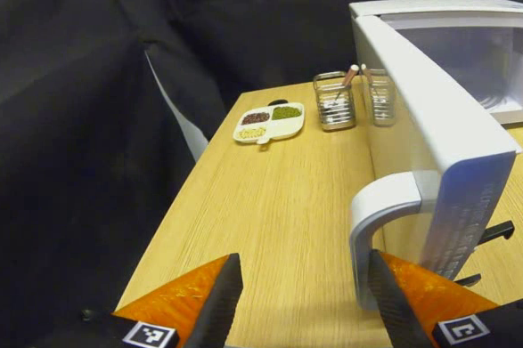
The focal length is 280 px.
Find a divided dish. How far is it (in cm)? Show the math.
Location: (271, 124)
Edges: (233, 132), (304, 113)
Span in the image = sqrt((304 - 233)^2 + (132 - 113)^2) = 73 px
Physical span ≈ 17.3 cm
Depth = focal length * physical span / span in the image = 280 * 17.3 / 73 = 66.4 cm
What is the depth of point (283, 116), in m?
0.679
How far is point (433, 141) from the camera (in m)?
0.092
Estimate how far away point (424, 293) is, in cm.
8.9
